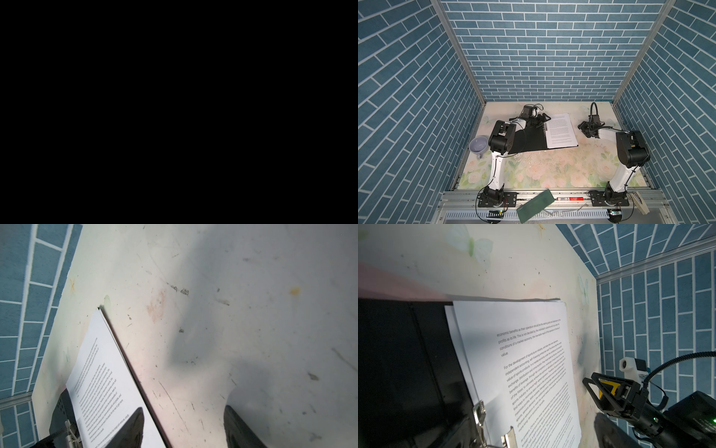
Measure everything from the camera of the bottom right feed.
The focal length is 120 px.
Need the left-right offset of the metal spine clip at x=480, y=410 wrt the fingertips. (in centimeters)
Left: 4.4 centimeters
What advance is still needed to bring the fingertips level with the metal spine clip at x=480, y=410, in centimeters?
1.2 centimeters
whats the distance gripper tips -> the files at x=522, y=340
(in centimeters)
8.5 centimeters
